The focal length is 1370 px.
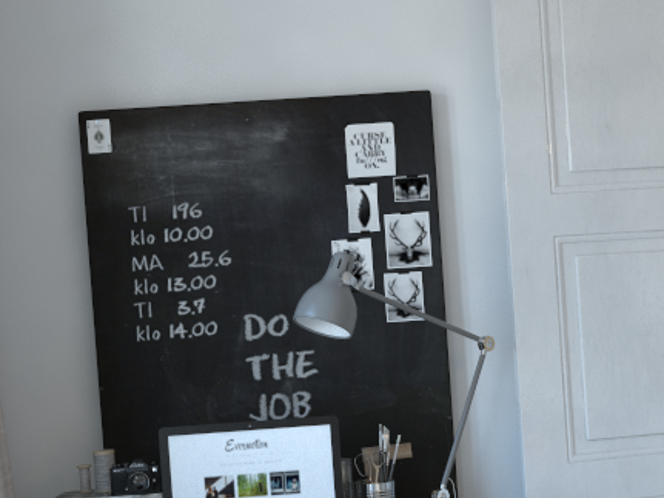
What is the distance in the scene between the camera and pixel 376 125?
12.2 feet

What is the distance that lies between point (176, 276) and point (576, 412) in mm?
1137

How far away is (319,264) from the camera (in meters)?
3.71

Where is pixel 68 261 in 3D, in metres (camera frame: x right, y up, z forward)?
(-0.72, -0.04, 3.77)

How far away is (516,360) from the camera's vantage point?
3.59 metres

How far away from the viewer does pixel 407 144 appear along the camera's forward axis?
3.73 m

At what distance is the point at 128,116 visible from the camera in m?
3.73

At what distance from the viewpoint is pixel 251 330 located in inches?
146

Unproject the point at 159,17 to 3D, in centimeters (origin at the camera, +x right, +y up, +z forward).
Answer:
(-47, 62, 380)

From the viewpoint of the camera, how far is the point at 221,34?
380 cm

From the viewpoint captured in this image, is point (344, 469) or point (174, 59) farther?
point (174, 59)

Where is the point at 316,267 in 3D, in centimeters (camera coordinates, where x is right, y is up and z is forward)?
(-4, -5, 371)

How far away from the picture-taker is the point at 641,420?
3633mm

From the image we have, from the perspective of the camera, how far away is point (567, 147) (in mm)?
3650

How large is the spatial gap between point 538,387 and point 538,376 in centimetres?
3

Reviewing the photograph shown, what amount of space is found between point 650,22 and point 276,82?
3.36 ft

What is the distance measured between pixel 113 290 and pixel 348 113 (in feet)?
2.61

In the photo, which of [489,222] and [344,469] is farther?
[489,222]

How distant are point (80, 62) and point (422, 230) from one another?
3.39 feet

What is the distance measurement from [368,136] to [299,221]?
0.30 metres
